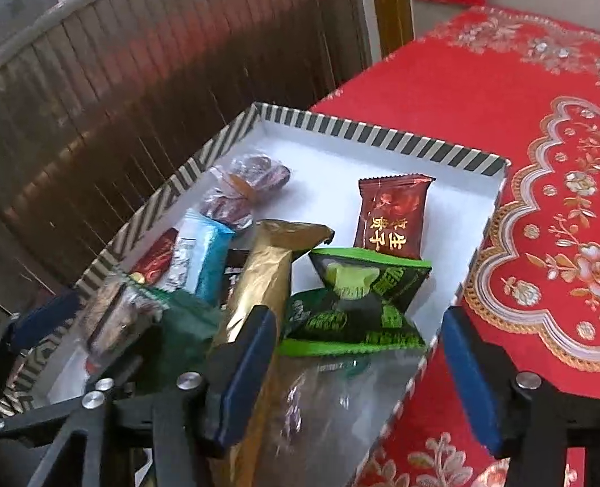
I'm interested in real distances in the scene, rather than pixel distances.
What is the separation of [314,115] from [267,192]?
0.245ft

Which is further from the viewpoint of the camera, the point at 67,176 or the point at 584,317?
the point at 67,176

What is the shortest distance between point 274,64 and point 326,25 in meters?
0.14

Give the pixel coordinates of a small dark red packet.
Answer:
[394, 212]

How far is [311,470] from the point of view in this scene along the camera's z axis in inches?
5.81

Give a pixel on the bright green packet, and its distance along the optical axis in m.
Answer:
(362,297), 0.146 m

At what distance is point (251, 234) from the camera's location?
25.1 cm

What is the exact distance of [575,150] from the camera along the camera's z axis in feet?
0.72

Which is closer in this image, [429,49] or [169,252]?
[169,252]

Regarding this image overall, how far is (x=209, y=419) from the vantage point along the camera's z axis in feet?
0.24

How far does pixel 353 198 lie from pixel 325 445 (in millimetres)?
165

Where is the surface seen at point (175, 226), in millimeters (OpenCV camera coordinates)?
(-105, -13, 282)

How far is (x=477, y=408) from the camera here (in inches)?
2.87

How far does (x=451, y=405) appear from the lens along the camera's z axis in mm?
150

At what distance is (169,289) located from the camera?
0.21m

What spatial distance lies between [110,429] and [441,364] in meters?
0.15

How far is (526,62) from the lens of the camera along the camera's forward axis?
1.037ft

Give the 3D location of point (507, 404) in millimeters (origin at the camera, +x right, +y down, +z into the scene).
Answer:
(46, 39, 65)

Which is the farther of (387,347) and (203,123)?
(203,123)
